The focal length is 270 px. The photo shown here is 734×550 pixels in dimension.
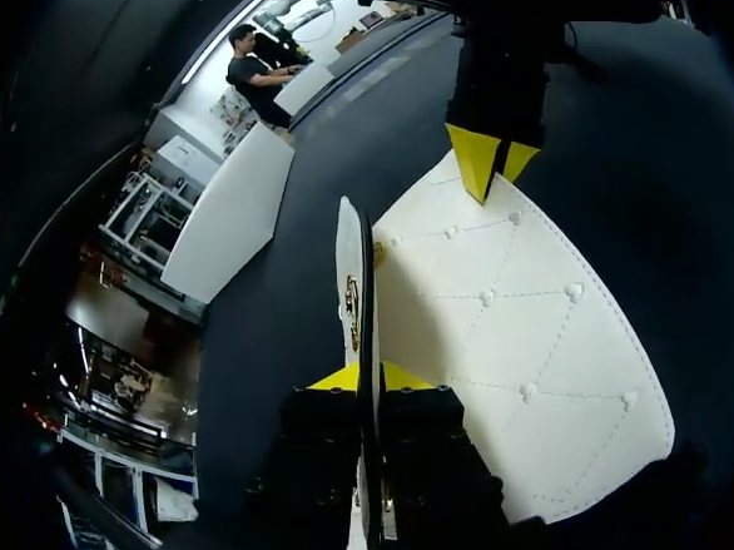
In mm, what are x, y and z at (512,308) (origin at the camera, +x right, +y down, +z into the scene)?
(65, 15, 104)

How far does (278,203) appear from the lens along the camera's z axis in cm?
52.2

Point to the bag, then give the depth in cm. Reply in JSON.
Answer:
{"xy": [509, 348], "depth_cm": 10.0}

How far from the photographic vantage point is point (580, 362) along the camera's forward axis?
0.233 feet

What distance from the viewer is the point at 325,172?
0.457 metres

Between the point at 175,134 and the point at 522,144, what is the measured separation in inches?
229.03

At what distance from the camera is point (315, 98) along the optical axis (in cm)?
111.1

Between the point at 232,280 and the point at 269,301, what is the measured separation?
23.1 cm

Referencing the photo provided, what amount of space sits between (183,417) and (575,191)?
395.2 cm

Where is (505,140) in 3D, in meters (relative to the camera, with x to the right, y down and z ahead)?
(0.072, -0.069, 0.111)

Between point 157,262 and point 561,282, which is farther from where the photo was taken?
point 157,262

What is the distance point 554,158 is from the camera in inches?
6.67

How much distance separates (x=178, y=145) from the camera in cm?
349.0

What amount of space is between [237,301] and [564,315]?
48.9 centimetres

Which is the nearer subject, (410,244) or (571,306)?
(571,306)

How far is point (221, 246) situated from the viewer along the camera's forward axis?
45.5 cm

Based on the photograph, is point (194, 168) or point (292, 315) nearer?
point (292, 315)

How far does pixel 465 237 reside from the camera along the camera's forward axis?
0.453 ft

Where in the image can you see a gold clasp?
(352, 307)
